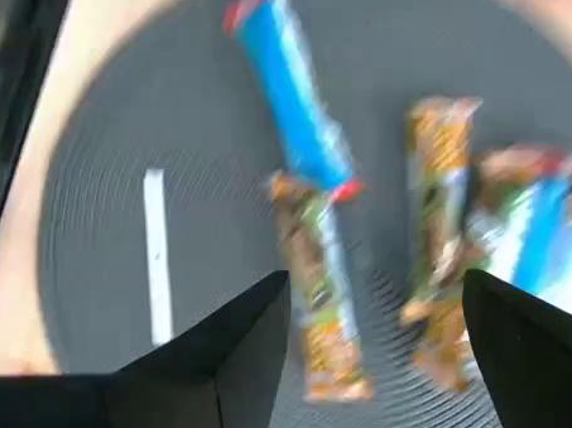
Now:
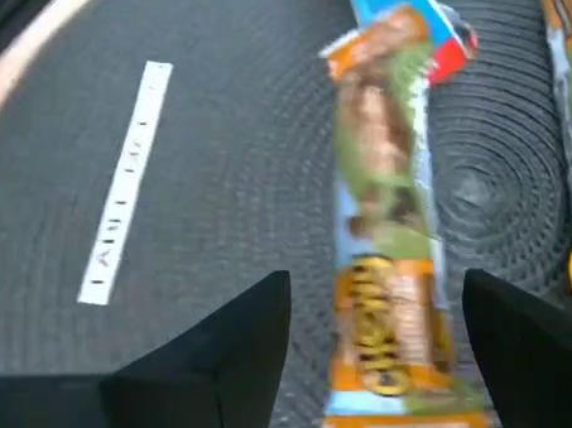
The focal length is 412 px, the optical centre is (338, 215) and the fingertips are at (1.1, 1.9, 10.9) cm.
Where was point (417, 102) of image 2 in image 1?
[324, 230]
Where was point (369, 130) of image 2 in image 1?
[301, 255]
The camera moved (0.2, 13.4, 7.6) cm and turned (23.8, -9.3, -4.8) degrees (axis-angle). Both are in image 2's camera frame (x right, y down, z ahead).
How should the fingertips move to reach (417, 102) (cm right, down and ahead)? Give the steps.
Same point in image 1: (324, 230)
Lens distortion: small
Without the rotation = (324, 230) rotated by (-23.8, 9.3, 4.8) degrees = (385, 418)
Shift in y = 418 - 102 = 316 px
Pixels from centre = 418 - 215 = 203 px
Depth = (focal length * move down - pixels from centre * move ahead) / shift = (412 * 13.4 - 203 * 7.6) / 316 = (5520.8 - 1542.8) / 316 = 3978 / 316 = 12.6 cm
Right of the camera = (x - centre x) * depth / focal length = (417 - 338) * 12.6 / 412 = 2.4 cm
Down from the camera = (y - centre y) * depth / focal length = (102 - 215) * 12.6 / 412 = -3.5 cm
From the fingertips = (right, down, depth) - fingertips = (2.4, -3.5, 12.6) - (1.1, 1.9, 10.9) = (1.3, -5.4, 1.7) cm
Between the fingers? no
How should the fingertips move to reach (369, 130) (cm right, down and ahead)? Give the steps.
Same point in image 1: (301, 255)
Lens distortion: small
Without the rotation = (301, 255) rotated by (-23.8, 9.3, 4.8) degrees = (357, 446)
Shift in y = 446 - 130 = 316 px
Pixels from centre = 446 - 215 = 231 px
Depth = (focal length * move down - pixels from centre * move ahead) / shift = (412 * 13.4 - 231 * 7.6) / 316 = (5520.8 - 1755.6) / 316 = 3765.2 / 316 = 11.9 cm
Right of the camera = (x - centre x) * depth / focal length = (369 - 338) * 11.9 / 412 = 0.9 cm
Down from the camera = (y - centre y) * depth / focal length = (130 - 215) * 11.9 / 412 = -2.5 cm
From the fingertips = (right, down, depth) - fingertips = (0.9, -2.5, 11.9) - (1.1, 1.9, 10.9) = (-0.2, -4.4, 1.0) cm
Between the fingers? no
